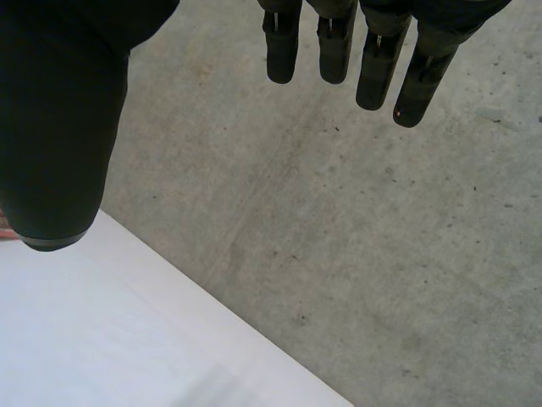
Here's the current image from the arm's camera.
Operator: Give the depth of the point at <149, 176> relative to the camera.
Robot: 0.775 meters
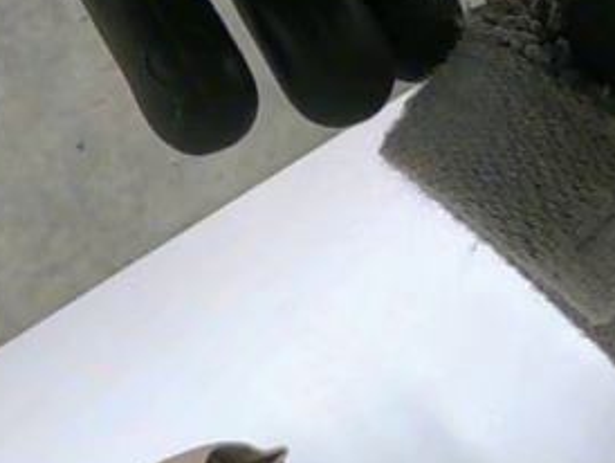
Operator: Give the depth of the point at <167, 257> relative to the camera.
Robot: 0.699 meters
